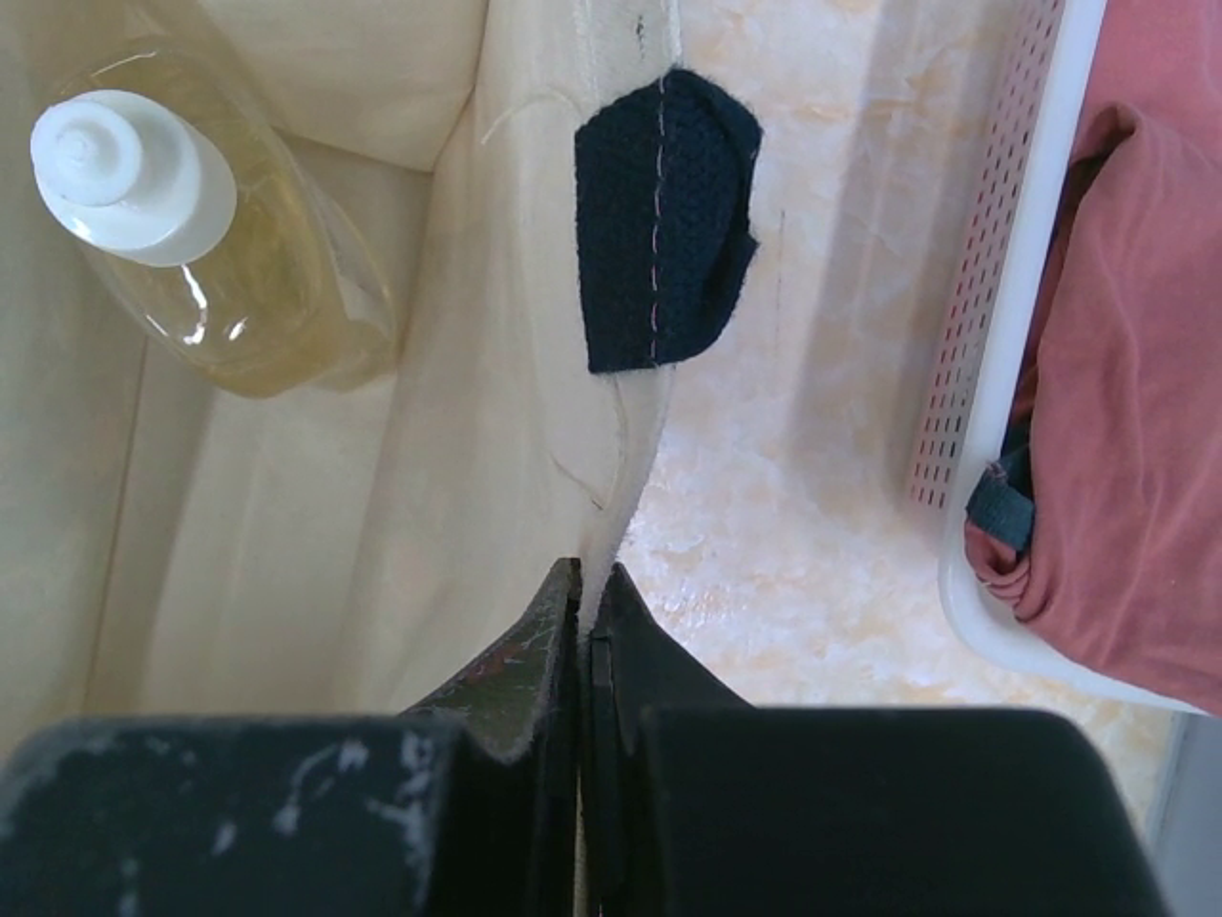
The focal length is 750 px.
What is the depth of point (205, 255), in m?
0.16
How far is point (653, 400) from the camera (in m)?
0.11
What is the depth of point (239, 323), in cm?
17.7
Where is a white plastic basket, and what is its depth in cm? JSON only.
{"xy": [993, 381], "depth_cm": 25.6}
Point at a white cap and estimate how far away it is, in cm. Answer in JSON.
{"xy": [189, 241], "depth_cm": 14.9}
